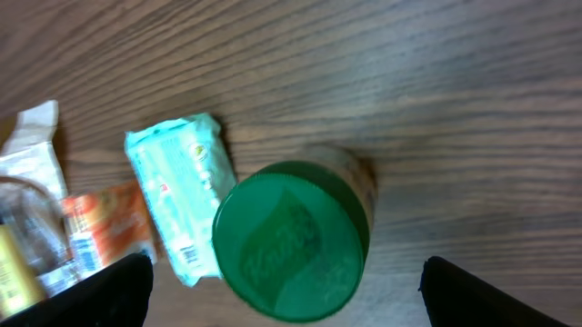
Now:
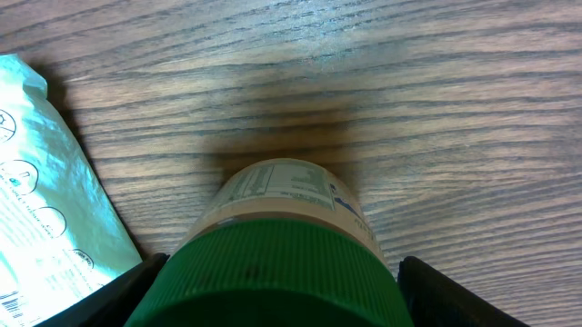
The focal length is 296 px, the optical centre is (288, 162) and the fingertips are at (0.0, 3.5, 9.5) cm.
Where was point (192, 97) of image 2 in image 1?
[298, 137]
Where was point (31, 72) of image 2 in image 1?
[214, 122]
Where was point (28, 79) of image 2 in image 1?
[213, 126]
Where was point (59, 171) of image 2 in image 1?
[222, 178]
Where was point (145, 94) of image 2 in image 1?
[270, 135]
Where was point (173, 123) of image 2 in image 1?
[284, 153]
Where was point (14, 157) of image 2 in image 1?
[205, 169]
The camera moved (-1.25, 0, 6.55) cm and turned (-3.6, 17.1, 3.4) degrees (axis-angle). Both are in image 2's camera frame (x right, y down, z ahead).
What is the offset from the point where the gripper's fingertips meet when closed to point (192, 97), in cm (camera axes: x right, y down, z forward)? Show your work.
In image 1: (298, 137)
Lens distortion: small
Without the rotation = (298, 137) rotated by (3.6, -17.1, -3.4) degrees = (205, 119)
Disparity in y = 119 − 97 = 22 px
Pixels from centre = 119 − 162 = -43 px
Depth = (focal length × move down − pixels from centre × move ahead) / disparity = (296 × 0 − (-43) × 6.55) / 22 = (0 − (-281.65)) / 22 = 281.65 / 22 = 12.8 cm
Right of the camera = (x − centre x) × depth / focal length = (192 − 288) × 12.8 / 296 = -4.2 cm
Down from the camera = (y − centre y) × depth / focal length = (97 − 162) × 12.8 / 296 = -2.8 cm
Offset = (right, down, depth) − fingertips = (-4.2, -2.8, 12.8) − (0.0, 3.5, 9.5) = (-4.2, -6.3, 3.3) cm
Would closing now pinch that exact spot? no
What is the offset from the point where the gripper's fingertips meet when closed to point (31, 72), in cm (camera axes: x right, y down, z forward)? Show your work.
In image 1: (214, 122)
Lens distortion: small
Without the rotation = (214, 122) rotated by (3.6, -17.1, -3.4) degrees = (104, 104)
Disparity in x = 104 − 31 = 73 px
Pixels from centre = 104 − 288 = -184 px
Depth = (focal length × move right − pixels from centre × move ahead) / disparity = (296 × (-1.25) − (-184) × 6.55) / 73 = (-370 − (-1205.2)) / 73 = 835.2 / 73 = 11.4 cm
Right of the camera = (x − centre x) × depth / focal length = (31 − 288) × 11.4 / 296 = -9.9 cm
Down from the camera = (y − centre y) × depth / focal length = (72 − 162) × 11.4 / 296 = -3.5 cm
Offset = (right, down, depth) − fingertips = (-9.9, -3.5, 11.4) − (0.0, 3.5, 9.5) = (-9.9, -7.0, 1.9) cm
Would closing now pinch that exact spot? no
